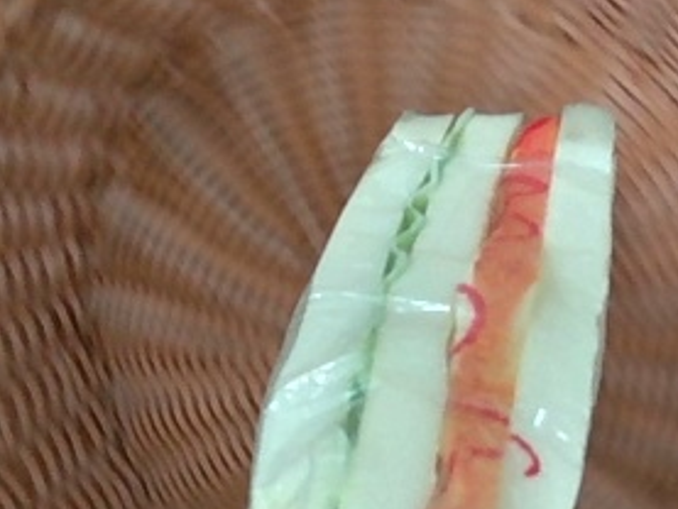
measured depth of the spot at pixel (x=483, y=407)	137 millimetres.
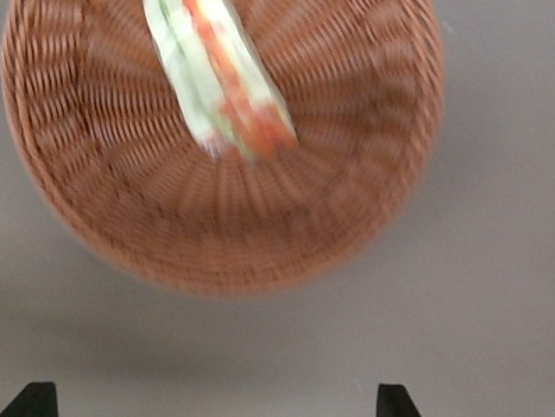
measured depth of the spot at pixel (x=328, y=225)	414 millimetres.
